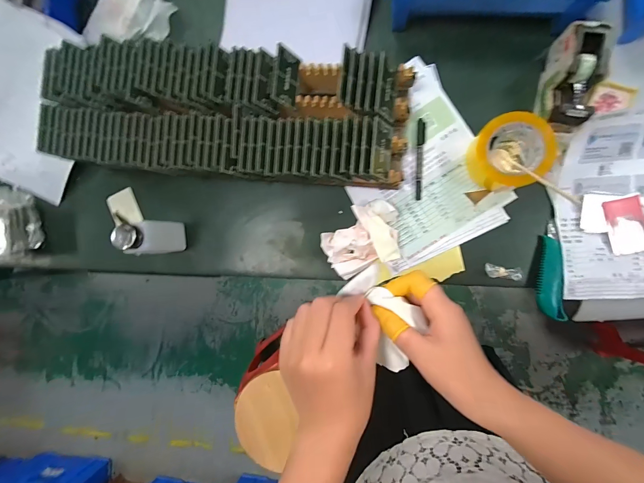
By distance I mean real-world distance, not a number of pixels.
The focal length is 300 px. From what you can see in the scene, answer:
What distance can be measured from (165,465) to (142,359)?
1.574ft

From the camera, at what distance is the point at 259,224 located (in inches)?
22.85

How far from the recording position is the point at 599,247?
469 millimetres

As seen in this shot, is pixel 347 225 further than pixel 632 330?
No

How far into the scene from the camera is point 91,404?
147.9cm

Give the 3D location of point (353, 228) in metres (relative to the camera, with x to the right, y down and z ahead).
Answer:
(0.054, -0.022, 0.508)

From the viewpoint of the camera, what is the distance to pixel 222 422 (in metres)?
1.365

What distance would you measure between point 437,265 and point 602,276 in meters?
0.249

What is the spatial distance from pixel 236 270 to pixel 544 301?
0.529m

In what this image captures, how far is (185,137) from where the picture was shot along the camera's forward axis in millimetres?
460

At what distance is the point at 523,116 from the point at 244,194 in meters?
0.477

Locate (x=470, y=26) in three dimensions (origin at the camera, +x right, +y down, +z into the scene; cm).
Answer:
(26.3, -38.1, 52.9)

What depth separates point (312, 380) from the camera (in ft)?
0.735

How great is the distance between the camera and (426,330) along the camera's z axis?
0.879 feet

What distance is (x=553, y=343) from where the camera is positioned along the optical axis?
114.3 centimetres

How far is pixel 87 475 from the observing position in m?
1.348

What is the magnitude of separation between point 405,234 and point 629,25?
17.93 inches

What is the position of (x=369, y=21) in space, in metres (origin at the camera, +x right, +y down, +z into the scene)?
(0.082, -0.381, 0.516)

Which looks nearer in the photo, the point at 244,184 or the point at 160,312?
the point at 244,184

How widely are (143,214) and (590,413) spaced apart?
162.1cm

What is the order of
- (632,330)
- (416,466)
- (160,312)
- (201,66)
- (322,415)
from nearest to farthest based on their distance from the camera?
(322,415) < (416,466) < (201,66) < (632,330) < (160,312)

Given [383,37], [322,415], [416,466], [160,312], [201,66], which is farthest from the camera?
[160,312]

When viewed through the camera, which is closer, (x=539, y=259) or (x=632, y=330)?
(x=539, y=259)
